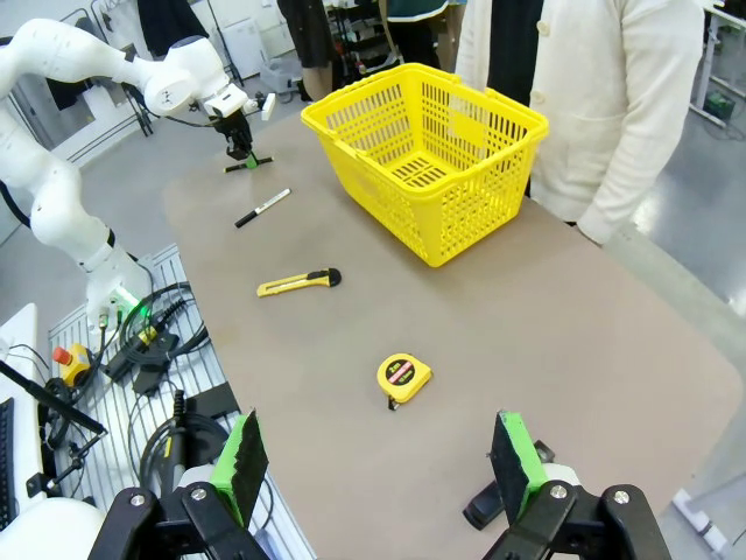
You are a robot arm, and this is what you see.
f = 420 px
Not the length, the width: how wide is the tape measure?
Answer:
about 6.0 centimetres
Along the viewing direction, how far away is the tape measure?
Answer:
about 53.2 centimetres
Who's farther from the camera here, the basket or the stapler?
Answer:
the basket
